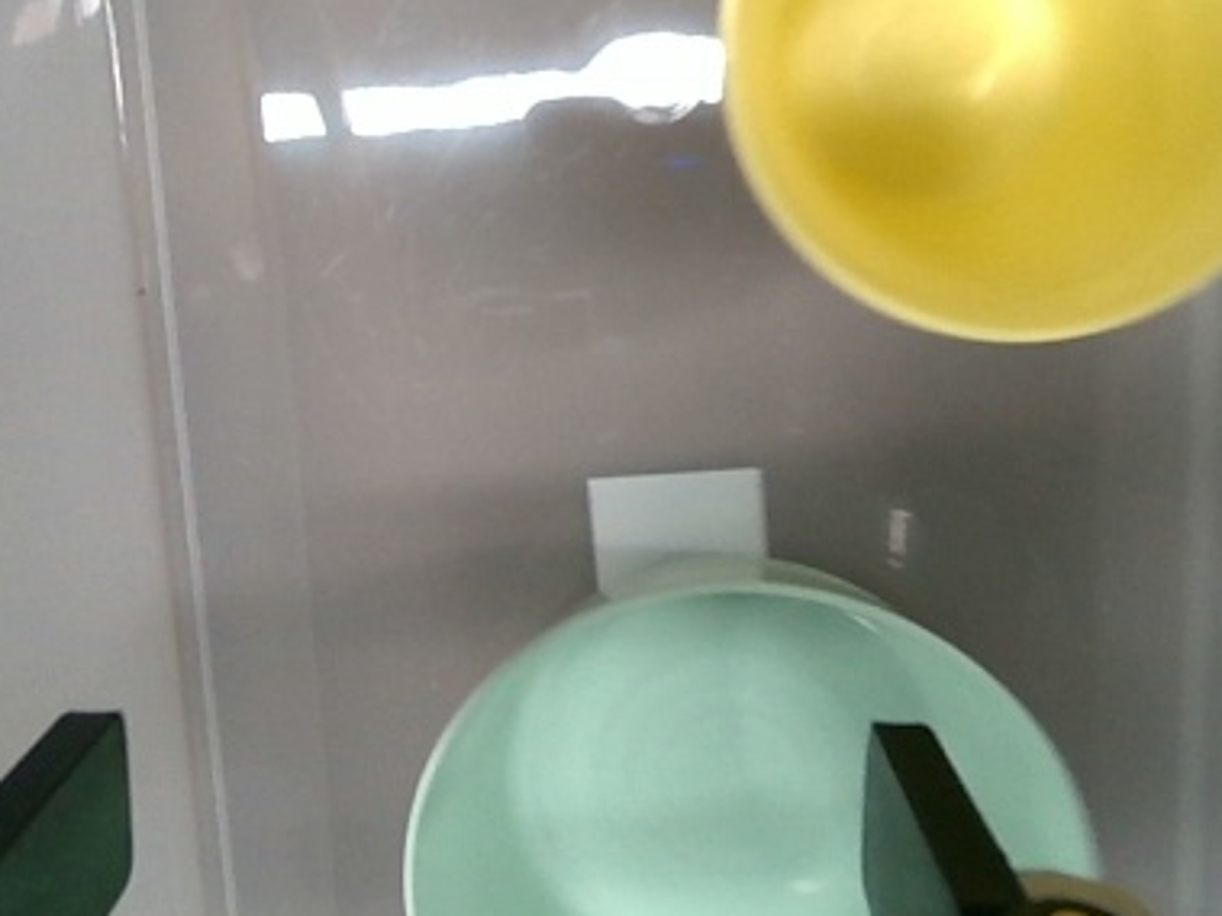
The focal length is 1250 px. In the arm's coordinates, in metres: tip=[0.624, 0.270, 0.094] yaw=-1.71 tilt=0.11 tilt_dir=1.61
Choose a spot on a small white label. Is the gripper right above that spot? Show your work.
Small white label: pixel (678, 517)
Where the gripper would land: (584, 566)
Error right in the image ≈ 0.020 m
Error up in the image ≈ 0.011 m
Image right, in the arm's axes = (cos(yaw), sin(yaw)) = (cos(-1.71), sin(-1.71)) = (-0.139, -0.990)
Image up, in the arm's axes = (-sin(yaw), cos(yaw)) = (0.990, -0.139)
Move = error right × image right + error up × image up = 0.020 × (-0.139, -0.990) + 0.011 × (0.990, -0.139) = (0.008, -0.021) m
Target = tip + move = (0.624, 0.270) + (0.008, -0.021) = (0.632, 0.249) m
Distance to move = √(0.008² + (-0.021)²) = 0.022 m
Lined up (within 0.02 m)? 0.022 ≥ 0.02, so no
